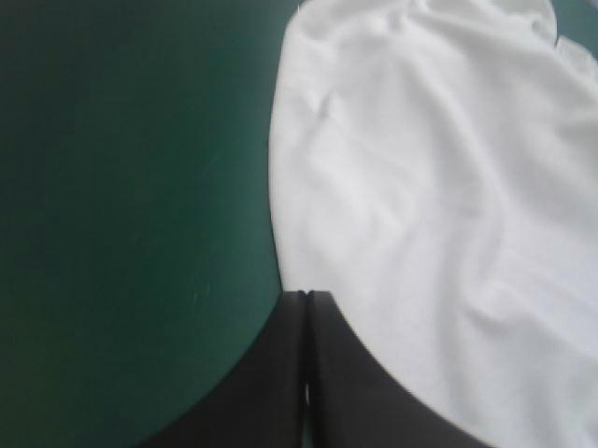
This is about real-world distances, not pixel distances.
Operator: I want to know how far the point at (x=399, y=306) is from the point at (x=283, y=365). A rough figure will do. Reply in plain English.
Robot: I get 0.16 m.
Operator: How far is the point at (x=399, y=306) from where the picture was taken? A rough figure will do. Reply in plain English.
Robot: It's roughly 0.23 m from the lens.
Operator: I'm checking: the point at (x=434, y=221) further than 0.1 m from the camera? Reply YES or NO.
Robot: YES
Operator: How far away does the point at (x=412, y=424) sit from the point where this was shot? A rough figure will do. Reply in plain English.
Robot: It's about 0.06 m away.
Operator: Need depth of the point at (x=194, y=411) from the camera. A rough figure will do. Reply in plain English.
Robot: Its depth is about 0.07 m.
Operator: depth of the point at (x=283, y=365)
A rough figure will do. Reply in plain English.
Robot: Approximately 0.08 m.
